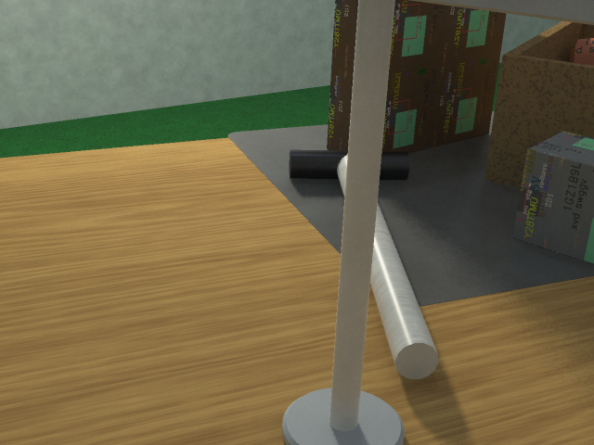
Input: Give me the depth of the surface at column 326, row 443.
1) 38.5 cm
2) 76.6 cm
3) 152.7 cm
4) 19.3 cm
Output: 1)
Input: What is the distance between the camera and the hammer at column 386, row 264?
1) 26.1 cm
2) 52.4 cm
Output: 2)
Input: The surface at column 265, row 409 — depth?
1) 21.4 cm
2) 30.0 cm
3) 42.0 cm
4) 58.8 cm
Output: 3)
